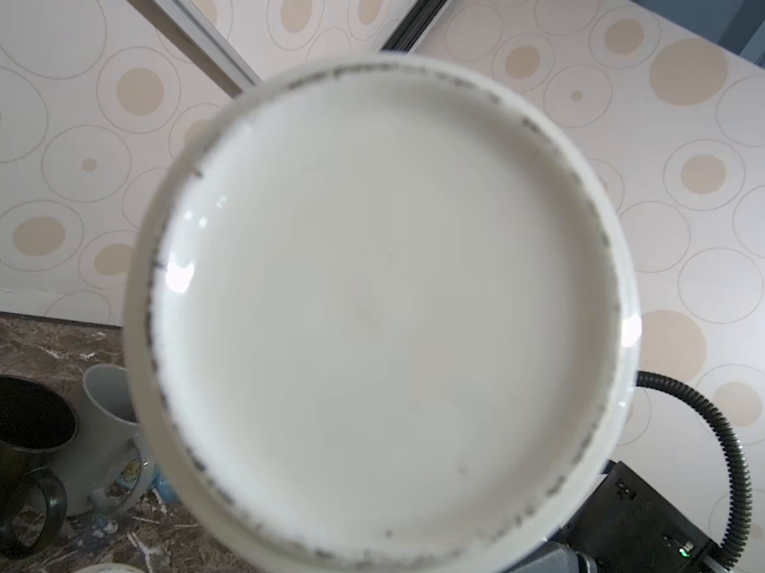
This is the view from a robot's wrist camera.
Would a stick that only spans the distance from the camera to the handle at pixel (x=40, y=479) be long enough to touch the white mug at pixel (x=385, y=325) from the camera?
yes
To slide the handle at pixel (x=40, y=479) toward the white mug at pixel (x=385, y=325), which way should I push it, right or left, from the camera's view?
right
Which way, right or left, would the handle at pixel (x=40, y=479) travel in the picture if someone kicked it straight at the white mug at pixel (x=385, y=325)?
right
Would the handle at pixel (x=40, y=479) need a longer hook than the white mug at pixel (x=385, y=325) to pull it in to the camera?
yes
